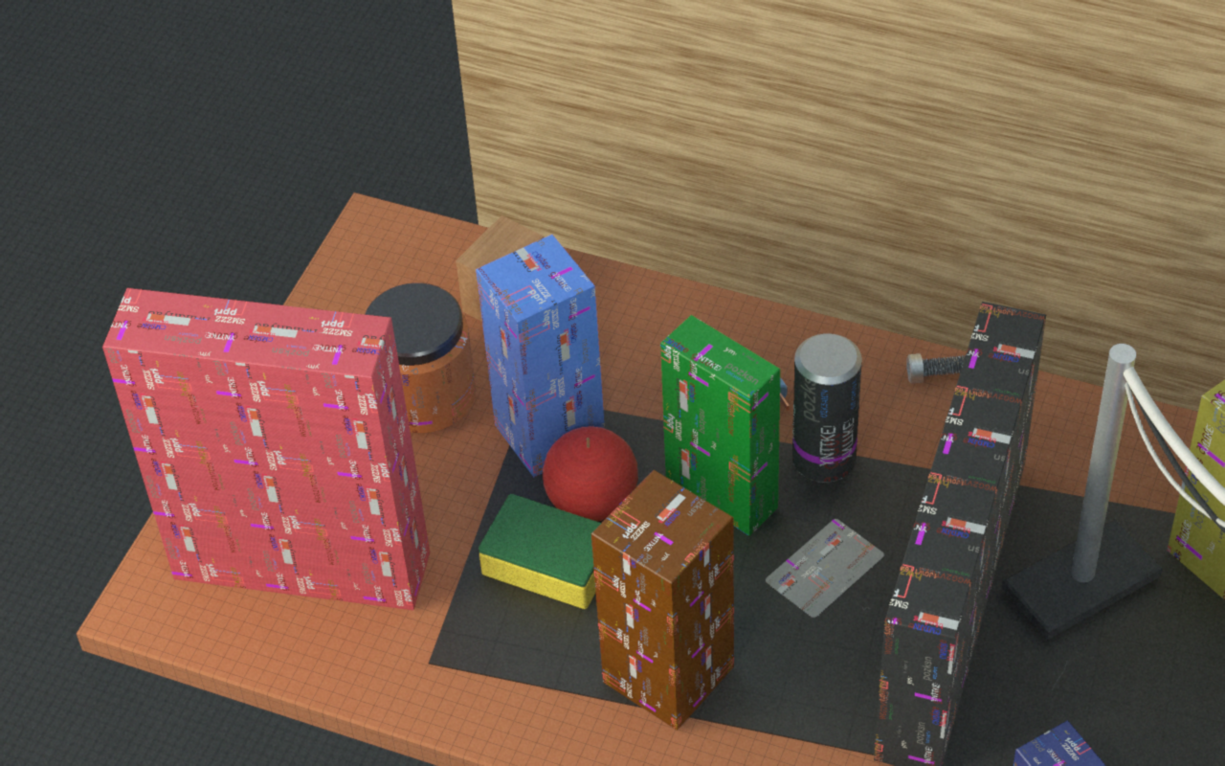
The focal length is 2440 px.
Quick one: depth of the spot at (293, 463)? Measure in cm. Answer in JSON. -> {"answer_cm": 183}
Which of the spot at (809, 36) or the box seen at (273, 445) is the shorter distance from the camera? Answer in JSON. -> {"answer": "box seen at (273, 445)"}
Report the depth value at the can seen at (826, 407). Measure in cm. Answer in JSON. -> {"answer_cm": 194}
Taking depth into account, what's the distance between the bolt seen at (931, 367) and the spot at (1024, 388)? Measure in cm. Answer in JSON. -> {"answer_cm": 24}
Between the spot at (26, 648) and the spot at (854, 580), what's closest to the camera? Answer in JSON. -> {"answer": "spot at (854, 580)"}
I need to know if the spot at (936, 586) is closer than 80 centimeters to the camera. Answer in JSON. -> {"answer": false}
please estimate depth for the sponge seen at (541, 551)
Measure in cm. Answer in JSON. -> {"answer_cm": 194}
